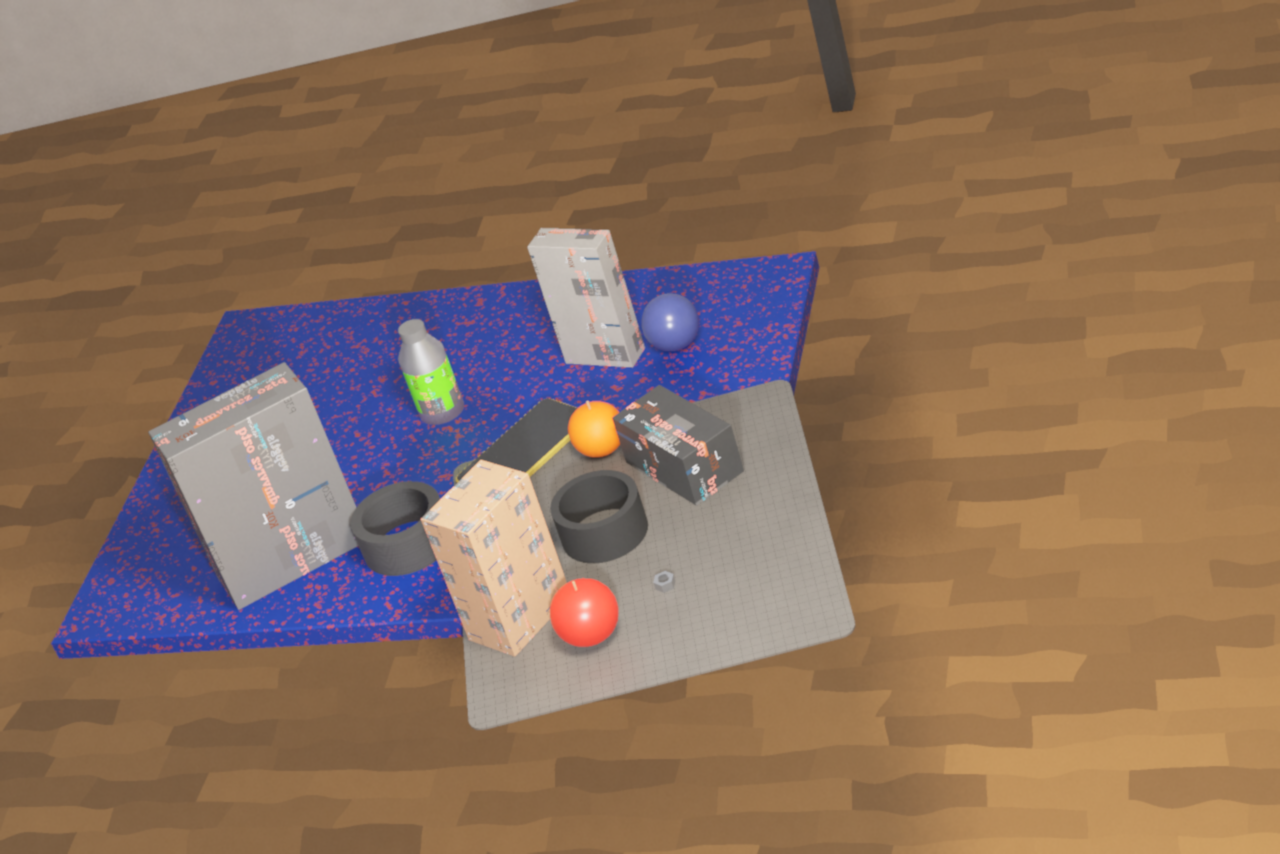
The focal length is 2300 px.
Estimate the distance between the camera and the box @ 678,444.
approximately 242 centimetres
Measure the straight-line distance from the box @ 678,444 to pixel 461,569.
approximately 29 centimetres
distance from pixel 373,14 to pixel 1167,222?
approximately 189 centimetres
the depth at pixel 373,14?
approximately 483 centimetres
What's the depth of pixel 477,562 in this frame?
approximately 224 centimetres
Can you tell if pixel 670,504 is closer to the camera than pixel 1167,222? True or false?
true
